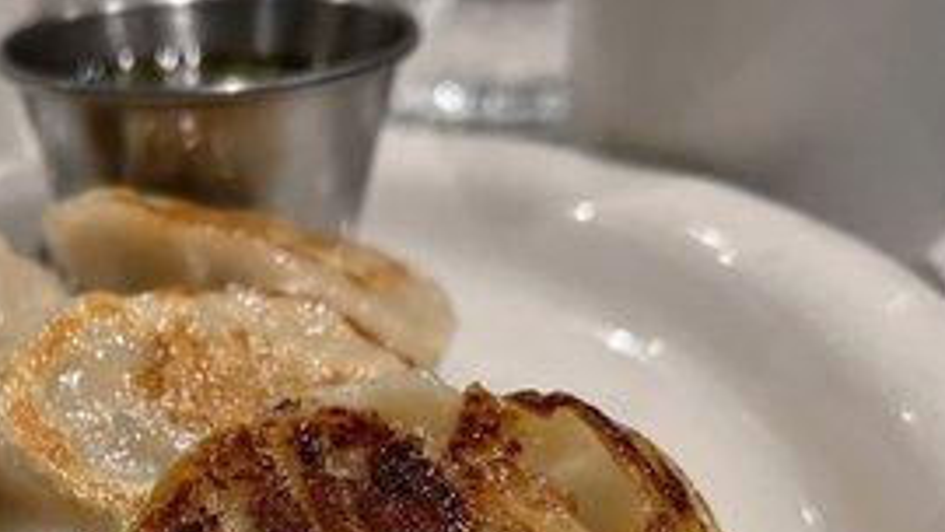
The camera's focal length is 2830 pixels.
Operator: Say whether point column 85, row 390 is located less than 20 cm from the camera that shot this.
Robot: No
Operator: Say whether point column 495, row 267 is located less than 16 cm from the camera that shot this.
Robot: No
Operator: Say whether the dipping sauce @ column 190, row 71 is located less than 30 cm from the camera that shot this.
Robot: No
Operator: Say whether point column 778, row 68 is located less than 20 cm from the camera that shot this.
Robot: No
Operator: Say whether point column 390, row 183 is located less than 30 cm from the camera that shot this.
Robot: No
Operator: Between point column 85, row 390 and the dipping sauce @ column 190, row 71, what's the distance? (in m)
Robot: 0.114 m
